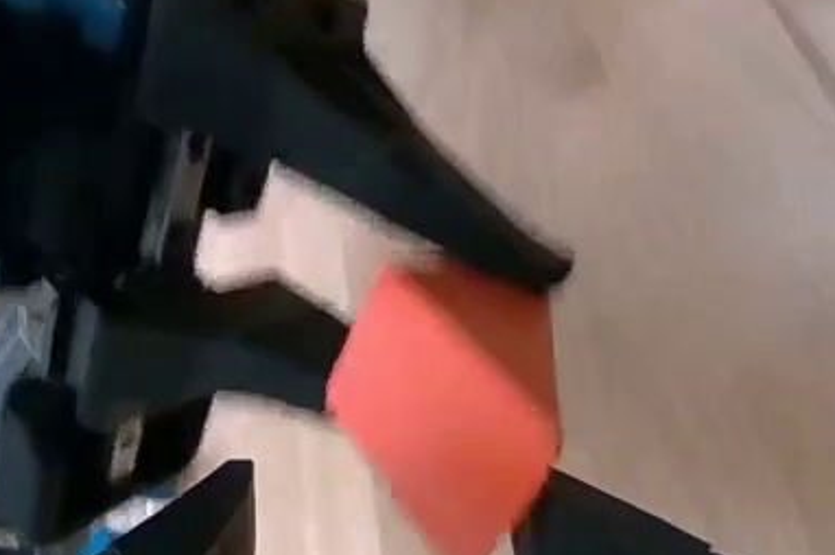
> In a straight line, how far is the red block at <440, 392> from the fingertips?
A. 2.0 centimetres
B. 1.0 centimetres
A.
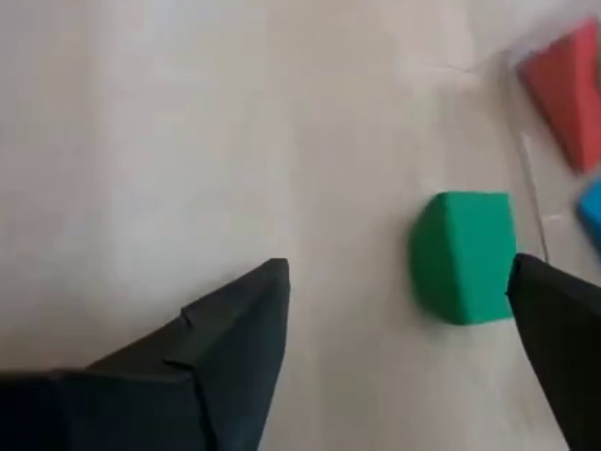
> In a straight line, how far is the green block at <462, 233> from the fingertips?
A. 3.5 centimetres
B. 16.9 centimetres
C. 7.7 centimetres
A.
